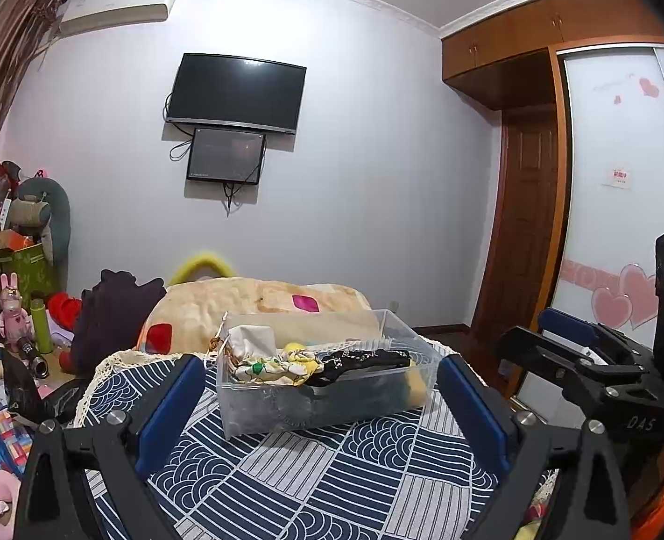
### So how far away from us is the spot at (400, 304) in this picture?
2.068 m.

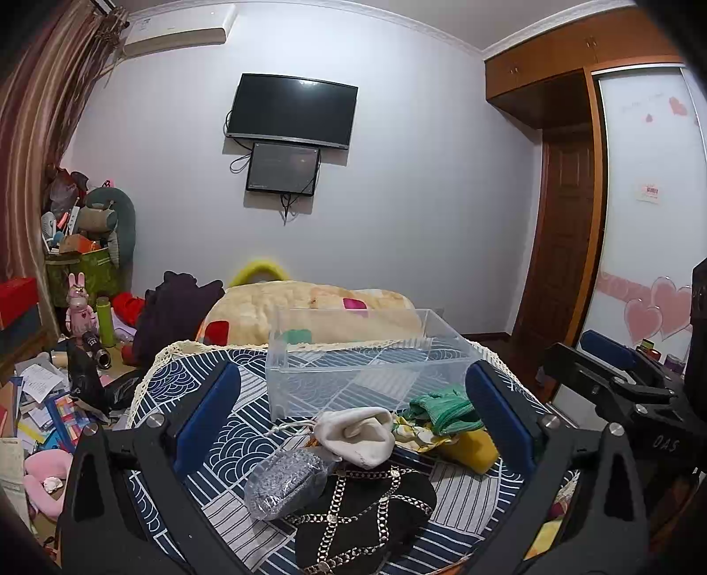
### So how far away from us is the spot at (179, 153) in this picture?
1.238 m.

